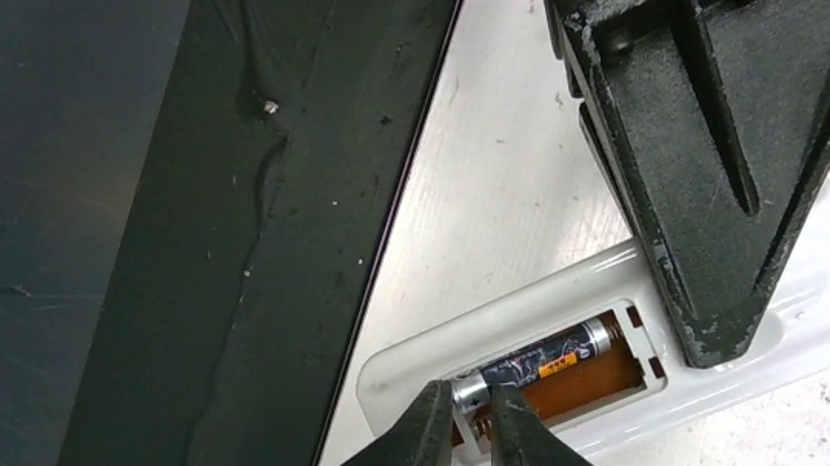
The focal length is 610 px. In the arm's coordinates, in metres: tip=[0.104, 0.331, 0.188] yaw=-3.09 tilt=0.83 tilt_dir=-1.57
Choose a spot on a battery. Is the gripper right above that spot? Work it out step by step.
Battery: pixel (552, 356)
Where the gripper would land: (469, 398)
Error right in the picture ≈ 0.021 m
Error up in the picture ≈ 0.011 m
Picture right, in the arm's axes = (cos(yaw), sin(yaw)) = (cos(-3.09), sin(-3.09)) = (-0.999, -0.052)
Picture up, in the arm's axes = (-sin(yaw), cos(yaw)) = (0.052, -0.999)
Move = error right · picture right + error up · picture up = 0.021 · (-0.999, -0.052) + 0.011 · (0.052, -0.999) = (-0.020, -0.012) m
Target = tip + move = (0.104, 0.331) + (-0.020, -0.012) = (0.084, 0.319) m
Distance to move = √((-0.020)² + (-0.012)²) = 0.023 m
Lined up (within 0.02 m)? 0.023 ≥ 0.02, so no
